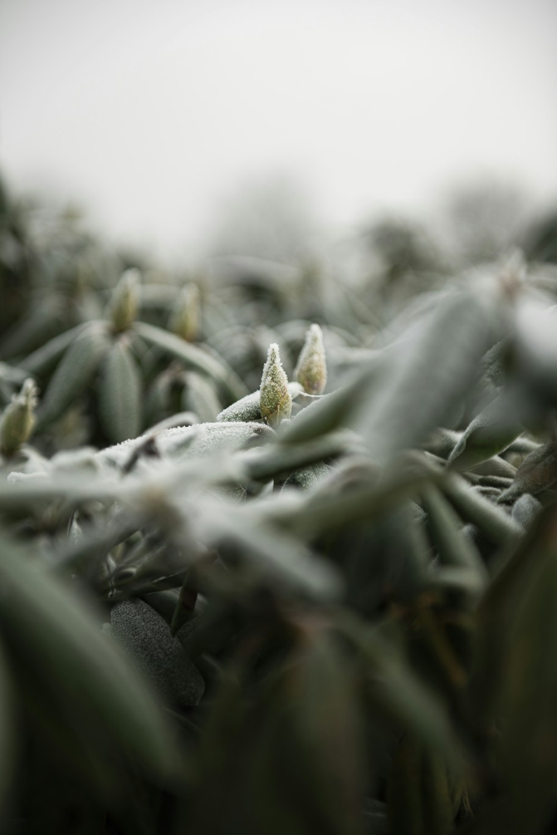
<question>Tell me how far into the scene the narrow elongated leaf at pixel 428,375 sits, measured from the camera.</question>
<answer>26.6 cm</answer>
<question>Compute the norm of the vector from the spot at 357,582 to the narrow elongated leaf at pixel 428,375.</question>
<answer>6.5 cm</answer>
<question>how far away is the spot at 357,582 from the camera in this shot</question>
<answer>29.5 cm</answer>
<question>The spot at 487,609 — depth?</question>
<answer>27.3 cm</answer>
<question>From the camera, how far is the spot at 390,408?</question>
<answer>25.9 cm</answer>
